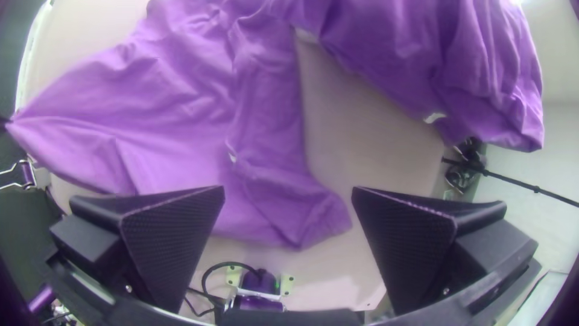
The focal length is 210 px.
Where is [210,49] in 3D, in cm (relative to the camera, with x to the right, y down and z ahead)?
(-10.3, -11.5, 23.7)

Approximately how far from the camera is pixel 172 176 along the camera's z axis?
0.23m

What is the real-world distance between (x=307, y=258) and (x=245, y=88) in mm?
271

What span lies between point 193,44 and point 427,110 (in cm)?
29.1

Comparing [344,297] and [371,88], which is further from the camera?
[344,297]

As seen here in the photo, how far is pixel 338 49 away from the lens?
0.13 meters

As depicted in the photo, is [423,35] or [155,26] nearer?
[423,35]

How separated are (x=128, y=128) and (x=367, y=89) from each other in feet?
1.11

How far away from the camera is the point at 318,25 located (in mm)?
119

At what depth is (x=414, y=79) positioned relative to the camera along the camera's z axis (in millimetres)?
130

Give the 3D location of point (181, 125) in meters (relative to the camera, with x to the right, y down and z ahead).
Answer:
(-0.133, -0.016, 0.230)

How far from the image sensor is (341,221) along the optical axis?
27.3cm

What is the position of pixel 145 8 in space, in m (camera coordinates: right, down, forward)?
(-0.256, -0.228, 0.243)

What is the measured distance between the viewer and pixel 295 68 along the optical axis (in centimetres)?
26.2

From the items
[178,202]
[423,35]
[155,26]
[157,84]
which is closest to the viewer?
[178,202]

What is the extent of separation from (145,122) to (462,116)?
365 mm

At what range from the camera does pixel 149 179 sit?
0.742ft

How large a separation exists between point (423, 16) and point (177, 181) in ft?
0.96

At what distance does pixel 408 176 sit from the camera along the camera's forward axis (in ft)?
0.93

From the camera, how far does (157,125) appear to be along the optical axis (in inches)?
8.82

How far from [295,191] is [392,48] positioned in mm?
202

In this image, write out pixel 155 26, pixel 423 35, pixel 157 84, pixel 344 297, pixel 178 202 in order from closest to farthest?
1. pixel 178 202
2. pixel 423 35
3. pixel 157 84
4. pixel 155 26
5. pixel 344 297
